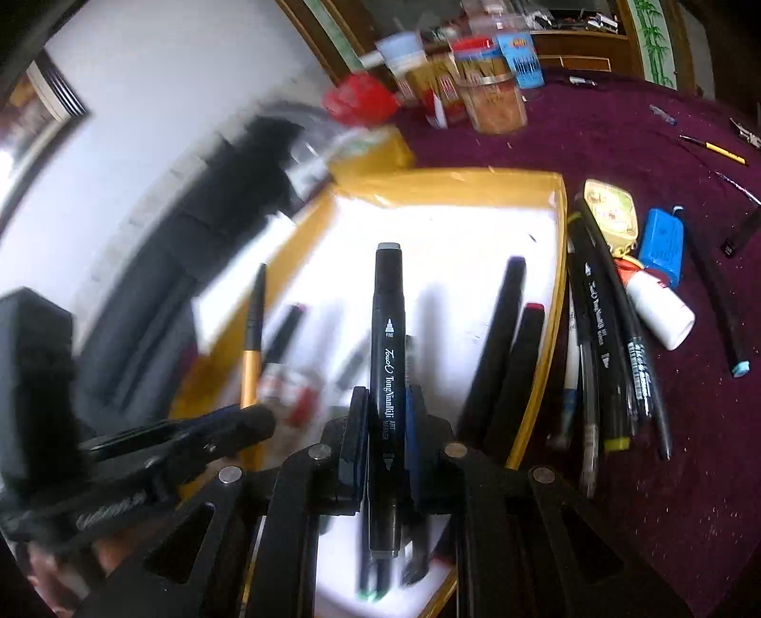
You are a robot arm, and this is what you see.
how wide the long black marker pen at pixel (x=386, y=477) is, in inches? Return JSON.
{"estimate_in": 0.5}
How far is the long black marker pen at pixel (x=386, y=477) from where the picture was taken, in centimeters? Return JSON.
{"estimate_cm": 9.8}
